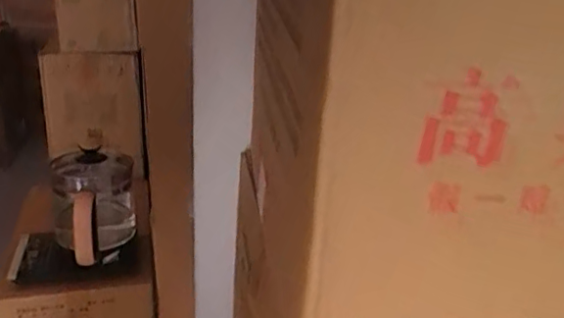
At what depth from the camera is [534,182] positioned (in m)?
0.262

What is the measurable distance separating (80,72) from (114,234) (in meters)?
0.439

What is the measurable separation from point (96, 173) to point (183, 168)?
219 mm

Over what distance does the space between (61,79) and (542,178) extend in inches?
52.37

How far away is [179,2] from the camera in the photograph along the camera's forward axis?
879mm

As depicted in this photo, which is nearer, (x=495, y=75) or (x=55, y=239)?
(x=495, y=75)

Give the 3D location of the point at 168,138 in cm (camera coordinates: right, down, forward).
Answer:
(-19.6, -3.5, 102.0)

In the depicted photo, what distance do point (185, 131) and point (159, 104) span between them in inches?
3.13

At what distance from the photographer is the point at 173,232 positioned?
1.084m

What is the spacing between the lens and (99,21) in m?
1.365

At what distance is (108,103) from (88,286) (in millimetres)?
506

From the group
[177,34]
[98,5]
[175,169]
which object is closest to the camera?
[177,34]

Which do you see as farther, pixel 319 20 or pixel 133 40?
pixel 133 40

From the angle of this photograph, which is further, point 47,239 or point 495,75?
point 47,239

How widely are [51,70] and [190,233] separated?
0.627m

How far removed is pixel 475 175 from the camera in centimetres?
25.7

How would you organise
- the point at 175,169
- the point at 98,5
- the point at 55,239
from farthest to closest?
1. the point at 98,5
2. the point at 55,239
3. the point at 175,169

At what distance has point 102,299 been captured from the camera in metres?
1.085

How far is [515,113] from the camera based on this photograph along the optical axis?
0.243m

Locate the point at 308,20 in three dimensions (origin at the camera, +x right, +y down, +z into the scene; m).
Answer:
(0.013, -0.066, 0.278)

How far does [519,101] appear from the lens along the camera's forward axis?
0.782ft

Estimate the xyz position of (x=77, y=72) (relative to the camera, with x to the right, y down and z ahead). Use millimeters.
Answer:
(-488, -207, 1403)

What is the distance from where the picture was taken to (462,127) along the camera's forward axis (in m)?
0.249
